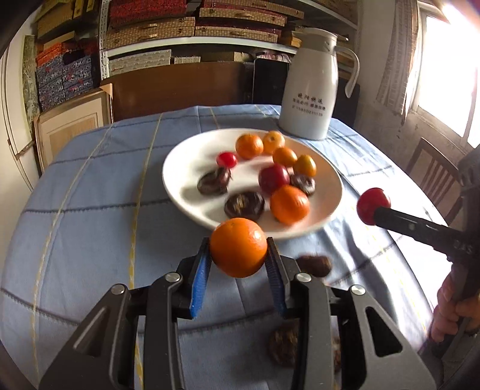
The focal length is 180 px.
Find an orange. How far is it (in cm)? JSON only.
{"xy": [237, 241], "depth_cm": 10.0}
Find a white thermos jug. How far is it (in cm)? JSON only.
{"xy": [312, 79], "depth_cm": 33.7}
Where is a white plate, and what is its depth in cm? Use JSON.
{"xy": [192, 157], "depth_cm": 28.5}
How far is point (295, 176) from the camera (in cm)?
24.6
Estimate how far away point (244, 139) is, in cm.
29.0
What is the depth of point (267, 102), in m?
1.053
